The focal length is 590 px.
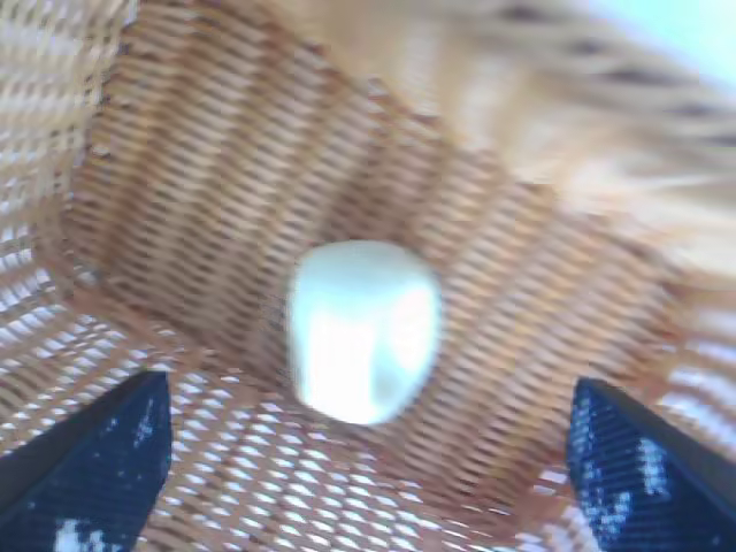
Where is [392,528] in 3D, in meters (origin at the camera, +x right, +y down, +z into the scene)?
(0.008, 0.101, 0.226)

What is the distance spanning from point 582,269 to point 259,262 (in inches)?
4.64

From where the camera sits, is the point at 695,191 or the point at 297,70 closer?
the point at 695,191

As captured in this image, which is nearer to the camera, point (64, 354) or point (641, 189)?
point (641, 189)

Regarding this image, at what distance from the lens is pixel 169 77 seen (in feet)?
0.687

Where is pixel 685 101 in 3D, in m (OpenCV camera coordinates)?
(0.061, -0.031, 0.116)

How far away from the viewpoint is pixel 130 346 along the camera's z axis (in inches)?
8.96

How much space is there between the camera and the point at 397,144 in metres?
0.205

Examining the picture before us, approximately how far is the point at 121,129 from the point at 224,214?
48mm

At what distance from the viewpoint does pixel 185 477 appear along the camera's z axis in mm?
209

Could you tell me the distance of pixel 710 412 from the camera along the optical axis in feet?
0.645

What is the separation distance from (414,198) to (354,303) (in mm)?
47

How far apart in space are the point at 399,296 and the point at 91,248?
127mm

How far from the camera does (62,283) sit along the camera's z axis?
23.3 centimetres

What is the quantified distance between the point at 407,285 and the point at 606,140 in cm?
7.9

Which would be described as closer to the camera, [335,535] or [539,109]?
[539,109]

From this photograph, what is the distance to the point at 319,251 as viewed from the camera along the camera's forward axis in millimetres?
210

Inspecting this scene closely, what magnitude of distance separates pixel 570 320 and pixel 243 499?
0.134 meters

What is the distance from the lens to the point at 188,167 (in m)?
0.217

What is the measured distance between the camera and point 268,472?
22.1 cm

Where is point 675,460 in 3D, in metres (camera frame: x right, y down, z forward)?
(0.044, 0.029, 0.087)
